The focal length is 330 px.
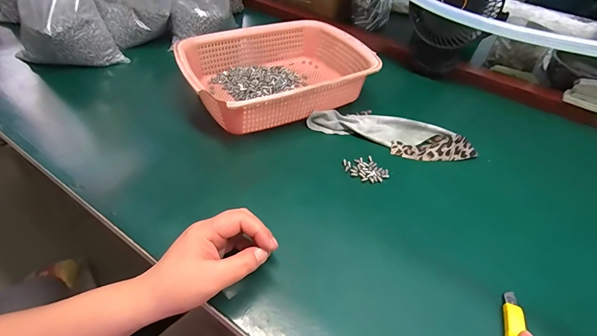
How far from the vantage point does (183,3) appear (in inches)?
24.01

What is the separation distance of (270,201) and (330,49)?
335mm

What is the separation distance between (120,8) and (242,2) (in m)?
0.303

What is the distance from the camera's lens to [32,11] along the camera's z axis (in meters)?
0.515

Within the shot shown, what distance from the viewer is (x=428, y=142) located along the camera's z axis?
50.6 centimetres

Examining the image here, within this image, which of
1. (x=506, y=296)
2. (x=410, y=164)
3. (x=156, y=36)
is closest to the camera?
(x=506, y=296)

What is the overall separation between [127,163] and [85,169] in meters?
0.080

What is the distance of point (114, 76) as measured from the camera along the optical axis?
0.616 meters

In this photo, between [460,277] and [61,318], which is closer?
[61,318]

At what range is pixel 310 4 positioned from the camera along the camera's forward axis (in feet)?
2.624

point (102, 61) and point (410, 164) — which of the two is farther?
point (102, 61)

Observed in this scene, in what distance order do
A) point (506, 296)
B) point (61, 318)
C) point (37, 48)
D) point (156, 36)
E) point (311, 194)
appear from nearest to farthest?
point (61, 318) < point (506, 296) < point (311, 194) < point (37, 48) < point (156, 36)

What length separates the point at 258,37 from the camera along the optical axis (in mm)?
594

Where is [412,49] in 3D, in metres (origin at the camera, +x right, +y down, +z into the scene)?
(0.233, -0.242, 0.664)

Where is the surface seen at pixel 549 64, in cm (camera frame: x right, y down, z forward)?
(48.6, -20.0, 63.0)

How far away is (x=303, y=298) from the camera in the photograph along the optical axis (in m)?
0.326

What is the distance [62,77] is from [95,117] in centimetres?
8.9

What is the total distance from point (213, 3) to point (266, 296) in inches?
22.20

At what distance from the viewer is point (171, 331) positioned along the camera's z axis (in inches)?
18.61

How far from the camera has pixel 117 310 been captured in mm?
262

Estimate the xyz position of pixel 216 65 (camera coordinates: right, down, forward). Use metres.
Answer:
(-0.146, -0.183, 0.579)

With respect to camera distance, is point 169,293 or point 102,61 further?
point 102,61

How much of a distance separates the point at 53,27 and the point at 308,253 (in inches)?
20.85
